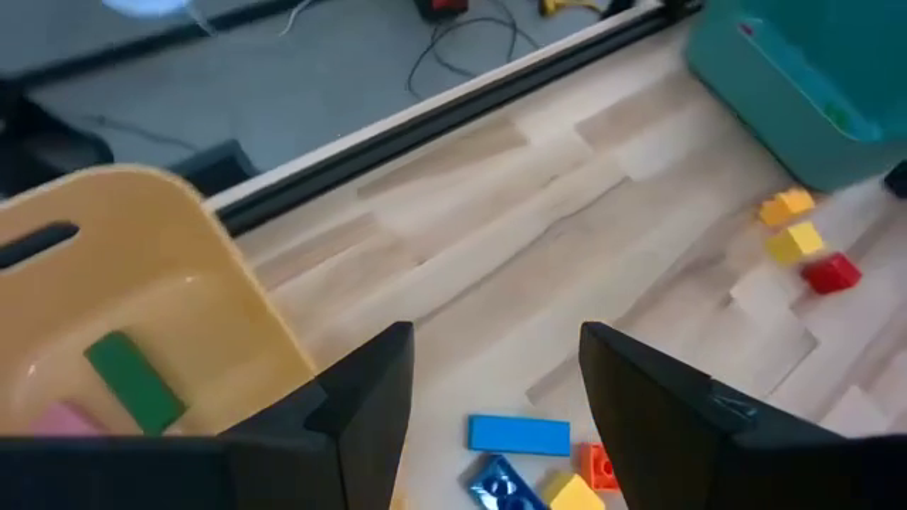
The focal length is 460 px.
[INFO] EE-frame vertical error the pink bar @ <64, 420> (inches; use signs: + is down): 5.5
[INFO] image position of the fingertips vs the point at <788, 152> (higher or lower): lower
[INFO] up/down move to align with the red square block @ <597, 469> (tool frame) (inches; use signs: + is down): 7.9
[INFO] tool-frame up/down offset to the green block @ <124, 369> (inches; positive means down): 4.7
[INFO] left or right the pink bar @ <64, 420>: left
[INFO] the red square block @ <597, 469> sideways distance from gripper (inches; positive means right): 3.5
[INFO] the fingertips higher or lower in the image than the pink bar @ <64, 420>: higher
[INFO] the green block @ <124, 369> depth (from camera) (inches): 12.0
